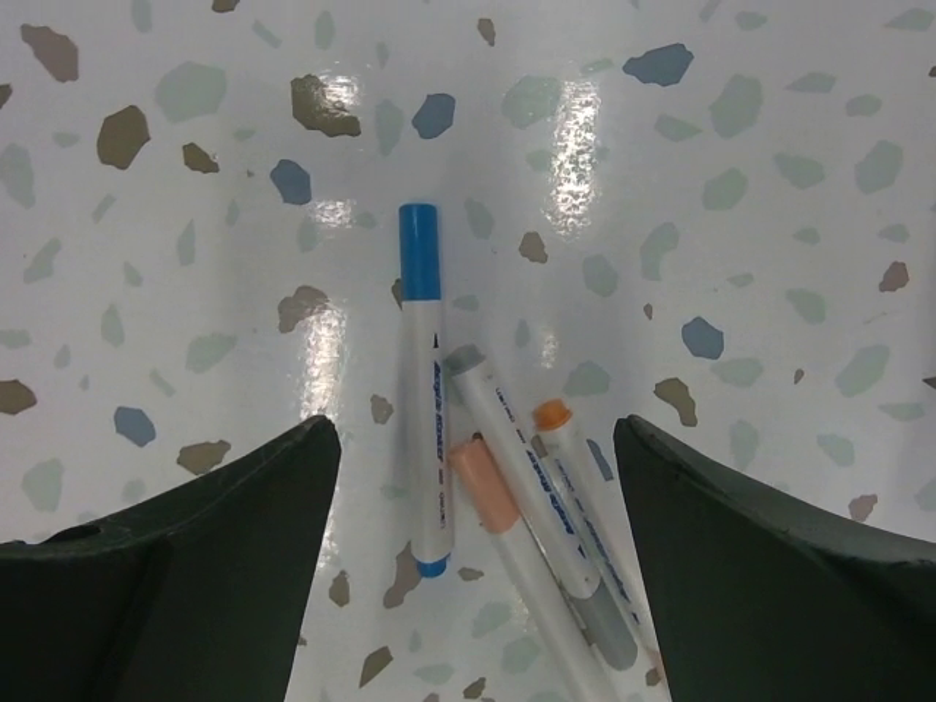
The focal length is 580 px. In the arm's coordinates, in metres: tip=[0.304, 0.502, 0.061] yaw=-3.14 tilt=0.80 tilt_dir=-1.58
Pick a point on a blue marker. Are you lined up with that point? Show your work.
Blue marker: at (427, 445)
Spot straight below the gripper: (474, 405)
Error right in the image ≈ -0.015 m
Error up in the image ≈ -0.013 m
Image right, in the arm's axes = (cos(yaw), sin(yaw)) = (cos(-3.14), sin(-3.14)) = (-1.000, -0.002)
Image up, in the arm's axes = (-sin(yaw), cos(yaw)) = (0.002, -1.000)
Move = error right × image right + error up × image up = -0.015 × (-1.000, -0.002) + (-0.013) × (0.002, -1.000) = (0.015, 0.013) m
Goal = tip + move = (0.304, 0.502) + (0.015, 0.013) = (0.319, 0.515) m
Distance to move = √(0.015² + 0.013²) = 0.01985 m
Lined up (within 0.02 m)? 0.01985 < 0.02, so yes
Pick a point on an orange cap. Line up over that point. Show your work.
Orange cap: at (470, 459)
Spot straight below the gripper: (474, 405)
Error right in the image ≈ -0.001 m
Error up in the image ≈ -0.018 m
Image right, in the arm's axes = (cos(yaw), sin(yaw)) = (cos(-3.14), sin(-3.14)) = (-1.000, -0.002)
Image up, in the arm's axes = (-sin(yaw), cos(yaw)) = (0.002, -1.000)
Move = error right × image right + error up × image up = -0.001 × (-1.000, -0.002) + (-0.018) × (0.002, -1.000) = (0.001, 0.018) m
Goal = tip + move = (0.304, 0.502) + (0.001, 0.018) = (0.305, 0.520) m
Distance to move = √(0.001² + 0.018²) = 0.018 m
Lined up to begin with (within 0.02 m)? 0.018 < 0.02, so yes
